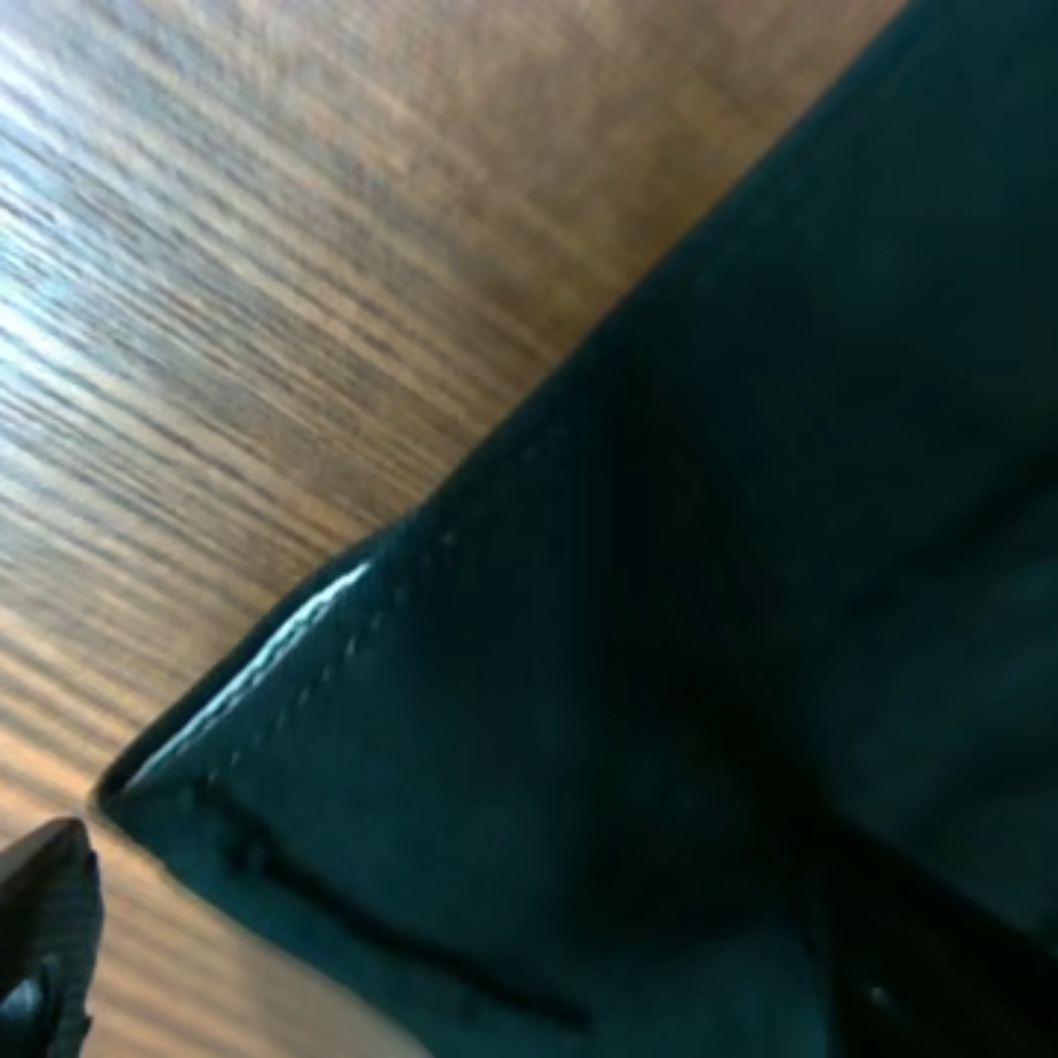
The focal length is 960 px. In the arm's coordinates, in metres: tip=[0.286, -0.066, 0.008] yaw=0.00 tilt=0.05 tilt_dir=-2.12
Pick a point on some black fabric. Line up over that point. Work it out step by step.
Black fabric: pixel (912, 553)
Spot straight below the gripper: (456, 774)
Gap right in the image: about 0.045 m
Gap up in the image: about 0.029 m
Image right, in the arm's axes = (cos(yaw), sin(yaw)) = (cos(0.00), sin(0.00)) = (1.000, 0.000)
Image up, in the arm's axes = (-sin(yaw), cos(yaw)) = (0.000, 1.000)
Move = gap right * image right + gap up * image up = 0.045 * (1.000, 0.000) + 0.029 * (0.000, 1.000) = (0.045, 0.029) m
Target = tip + move = (0.286, -0.066) + (0.045, 0.029) = (0.331, -0.037) m
Distance to move = sqrt(0.045^2 + 0.029^2) = 0.054 m
Lined up already (within 0.02 m)? 0.054 >= 0.02, so no
